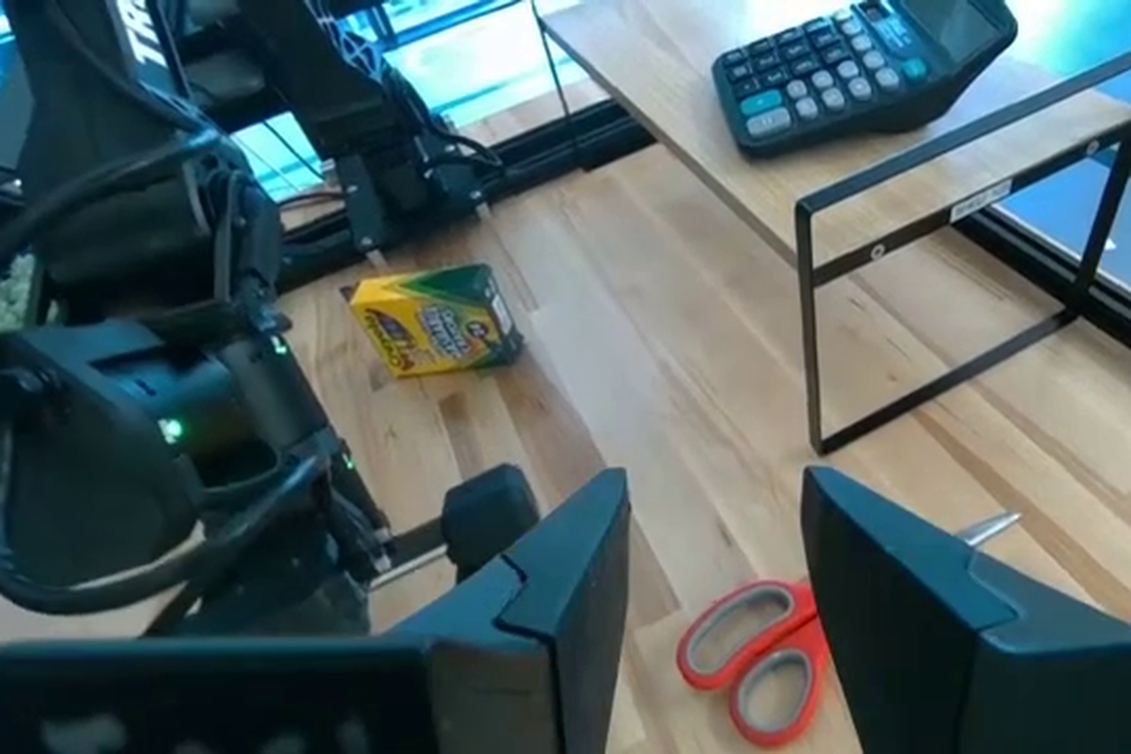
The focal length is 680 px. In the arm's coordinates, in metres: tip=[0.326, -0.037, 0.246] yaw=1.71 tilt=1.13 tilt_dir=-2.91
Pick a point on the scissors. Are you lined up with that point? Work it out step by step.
Scissors: at (744, 627)
Where the gripper would land if lowered vertically: below the image
Error right in the image ≈ -0.019 m
Error up in the image ≈ 0.089 m
Image right, in the arm's axes = (cos(yaw), sin(yaw)) = (cos(1.71), sin(1.71)) = (-0.139, 0.990)
Image up, in the arm's axes = (-sin(yaw), cos(yaw)) = (-0.990, -0.139)
Move = error right × image right + error up × image up = -0.019 × (-0.139, 0.990) + 0.089 × (-0.990, -0.139) = (-0.085, -0.031) m
Target = tip + move = (0.326, -0.037) + (-0.085, -0.031) = (0.241, -0.068) m
Length of the move = √((-0.085)² + (-0.031)²) = 0.090 m
Lined up (within 0.02 m)? 0.090 ≥ 0.02, so no
